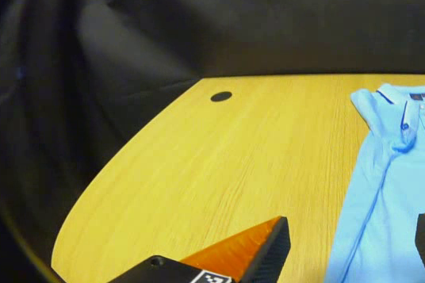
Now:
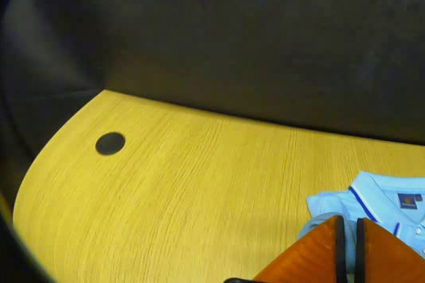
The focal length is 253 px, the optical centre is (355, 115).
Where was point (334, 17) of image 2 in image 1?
[347, 0]
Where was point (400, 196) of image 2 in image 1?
[411, 94]
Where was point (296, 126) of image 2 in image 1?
[343, 72]
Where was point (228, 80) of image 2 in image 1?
[297, 47]
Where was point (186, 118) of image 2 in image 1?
[271, 78]
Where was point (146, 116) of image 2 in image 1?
[241, 82]
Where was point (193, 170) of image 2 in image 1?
[283, 96]
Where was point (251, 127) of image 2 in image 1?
[315, 76]
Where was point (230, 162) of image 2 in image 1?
[305, 90]
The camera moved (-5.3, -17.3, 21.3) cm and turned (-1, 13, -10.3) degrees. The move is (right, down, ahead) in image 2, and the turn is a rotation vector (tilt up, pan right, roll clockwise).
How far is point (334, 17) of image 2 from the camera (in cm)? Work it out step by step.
In image 1: (347, 0)
Lens distortion: too large to triangulate
Depth ≈ 28.4 cm
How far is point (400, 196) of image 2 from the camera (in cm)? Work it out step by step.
In image 1: (411, 94)
Lens distortion: too large to triangulate
Depth ≈ 32.3 cm
